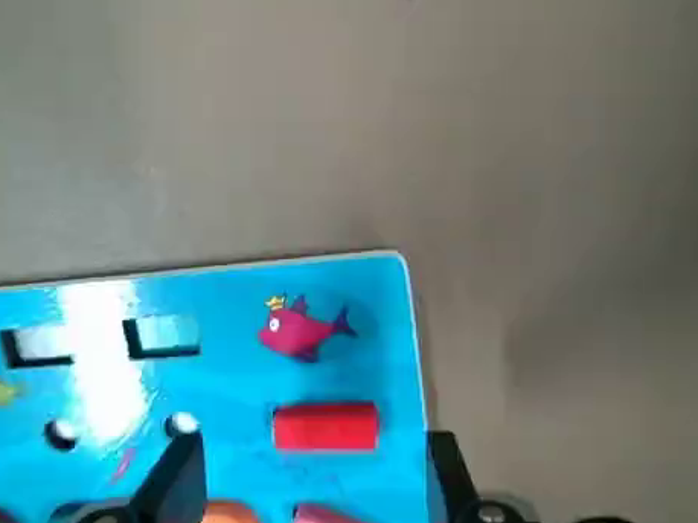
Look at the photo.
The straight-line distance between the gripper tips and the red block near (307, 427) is 2.9 cm.
